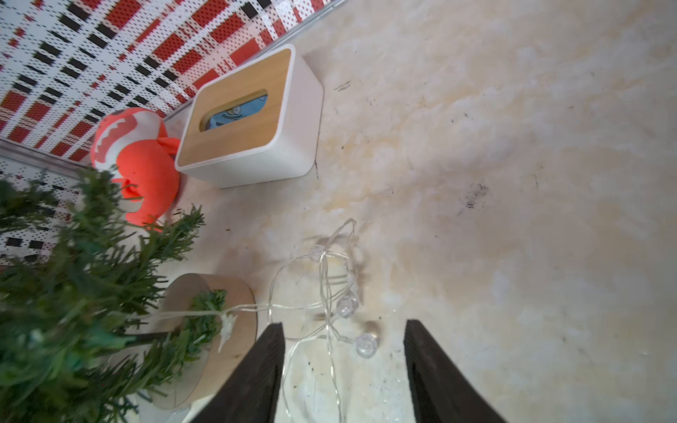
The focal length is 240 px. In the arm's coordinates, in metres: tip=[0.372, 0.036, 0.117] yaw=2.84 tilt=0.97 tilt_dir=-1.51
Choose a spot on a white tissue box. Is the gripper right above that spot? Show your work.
White tissue box: at (252, 114)
Spot straight below the gripper: (405, 333)
Error right in the picture ≈ -0.137 m
Error up in the picture ≈ 0.207 m
Picture right, in the arm's axes = (cos(yaw), sin(yaw)) = (cos(2.84), sin(2.84)) = (-0.955, 0.297)
Picture up, in the arm's axes = (-sin(yaw), cos(yaw)) = (-0.297, -0.955)
Move = error right × picture right + error up × picture up = -0.137 × (-0.955, 0.297) + 0.207 × (-0.297, -0.955) = (0.069, -0.238) m
Goal = tip + move = (0.372, 0.036) + (0.069, -0.238) = (0.441, -0.202) m
Distance to move = √(0.069² + (-0.238)²) = 0.248 m
Lined up (within 0.02 m)? 0.248 ≥ 0.02, so no
